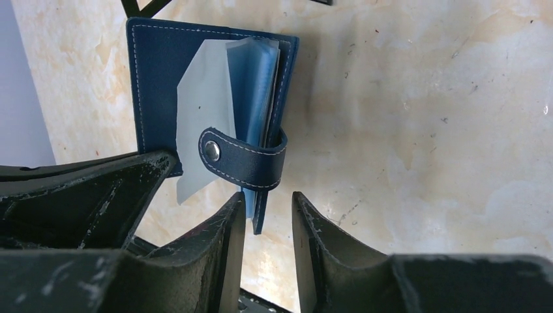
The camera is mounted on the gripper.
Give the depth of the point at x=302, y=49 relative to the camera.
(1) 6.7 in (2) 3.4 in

1

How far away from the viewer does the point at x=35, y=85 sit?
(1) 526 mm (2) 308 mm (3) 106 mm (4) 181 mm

1

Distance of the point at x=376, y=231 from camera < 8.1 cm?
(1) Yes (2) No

2

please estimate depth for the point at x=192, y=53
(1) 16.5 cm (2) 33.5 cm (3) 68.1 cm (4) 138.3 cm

1

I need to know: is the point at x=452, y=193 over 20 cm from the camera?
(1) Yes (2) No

2

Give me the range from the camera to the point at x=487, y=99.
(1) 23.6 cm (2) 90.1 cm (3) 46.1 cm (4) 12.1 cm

4

